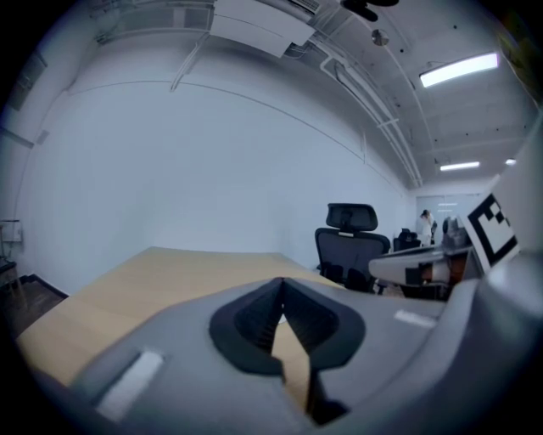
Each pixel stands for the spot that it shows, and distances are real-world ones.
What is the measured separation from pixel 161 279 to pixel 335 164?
1893mm

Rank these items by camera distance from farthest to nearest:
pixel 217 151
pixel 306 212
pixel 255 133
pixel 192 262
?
pixel 306 212, pixel 255 133, pixel 217 151, pixel 192 262

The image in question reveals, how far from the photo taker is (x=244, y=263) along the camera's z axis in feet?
2.380

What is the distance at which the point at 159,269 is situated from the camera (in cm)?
42.6

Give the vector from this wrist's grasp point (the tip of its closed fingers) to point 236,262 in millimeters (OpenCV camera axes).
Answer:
(-232, 222, 607)

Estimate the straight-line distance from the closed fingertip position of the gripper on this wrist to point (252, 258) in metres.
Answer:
0.784

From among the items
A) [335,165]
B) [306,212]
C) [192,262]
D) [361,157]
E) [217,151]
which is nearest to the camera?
[192,262]

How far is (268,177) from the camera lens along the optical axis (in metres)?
1.063

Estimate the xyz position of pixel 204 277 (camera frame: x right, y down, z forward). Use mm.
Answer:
(-299, 260, 477)

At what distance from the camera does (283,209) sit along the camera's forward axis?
44.43 inches

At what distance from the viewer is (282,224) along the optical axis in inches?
44.09

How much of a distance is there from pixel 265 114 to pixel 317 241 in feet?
4.169

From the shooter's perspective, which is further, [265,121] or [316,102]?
[316,102]

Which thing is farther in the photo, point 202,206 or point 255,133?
point 255,133

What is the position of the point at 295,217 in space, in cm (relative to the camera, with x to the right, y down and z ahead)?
(20.1, 0.6, 118.7)

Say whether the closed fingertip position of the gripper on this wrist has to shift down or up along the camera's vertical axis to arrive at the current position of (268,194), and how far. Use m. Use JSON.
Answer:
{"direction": "up", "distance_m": 0.234}

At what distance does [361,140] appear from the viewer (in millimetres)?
1903

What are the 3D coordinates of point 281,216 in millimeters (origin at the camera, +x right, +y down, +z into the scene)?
(62, -2, 1116)

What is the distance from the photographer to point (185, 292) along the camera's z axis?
1.130ft

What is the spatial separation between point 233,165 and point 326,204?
1043mm

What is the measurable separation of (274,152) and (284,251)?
89.9cm

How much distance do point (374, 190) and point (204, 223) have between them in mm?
2747

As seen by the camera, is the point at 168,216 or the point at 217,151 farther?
the point at 217,151

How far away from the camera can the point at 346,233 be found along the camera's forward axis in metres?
0.753

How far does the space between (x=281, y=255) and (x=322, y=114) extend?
1894 mm

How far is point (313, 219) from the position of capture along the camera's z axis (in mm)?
1291

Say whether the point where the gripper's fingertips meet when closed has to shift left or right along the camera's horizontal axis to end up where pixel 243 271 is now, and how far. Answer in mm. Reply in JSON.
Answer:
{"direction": "left", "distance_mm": 167}
